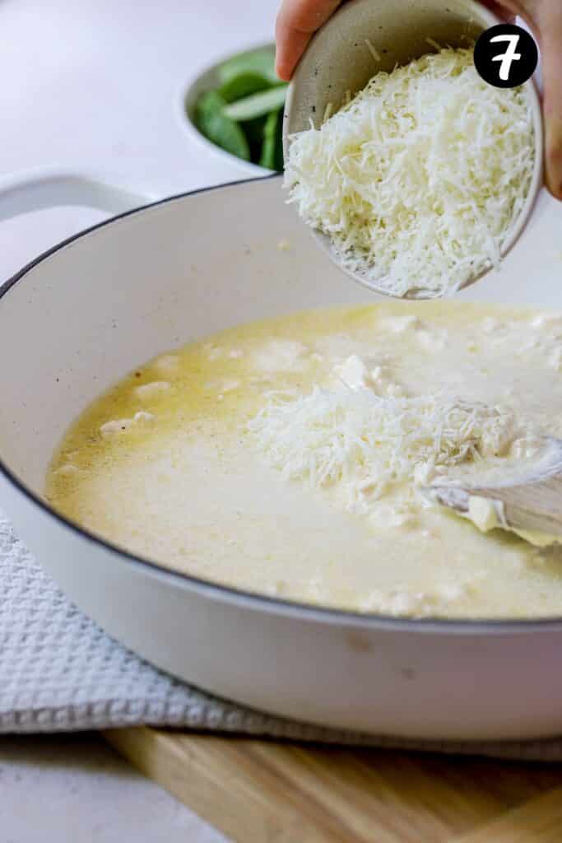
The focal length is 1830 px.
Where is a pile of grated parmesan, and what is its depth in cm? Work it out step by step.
Position in the image: (375, 436)
Endpoints: (256, 440), (512, 436)
Span in the image = sqrt((512 - 256)^2 + (440 - 436)^2) = 256 px
Actual span: about 9.3 cm
Depth = focal length * actual span / span in the image = 1830 * 9.3 / 256 = 66.5 cm
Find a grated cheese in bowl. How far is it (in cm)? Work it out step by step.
Position in the image: (418, 174)
Endpoints: (330, 239), (527, 94)
Span in the image = sqrt((527 - 330)^2 + (239 - 94)^2) = 245 px
Actual span: about 9.1 cm
Depth = focal length * actual span / span in the image = 1830 * 9.1 / 245 = 68.0 cm
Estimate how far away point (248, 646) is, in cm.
53.1
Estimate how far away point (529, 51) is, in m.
0.654
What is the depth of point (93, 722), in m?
0.575
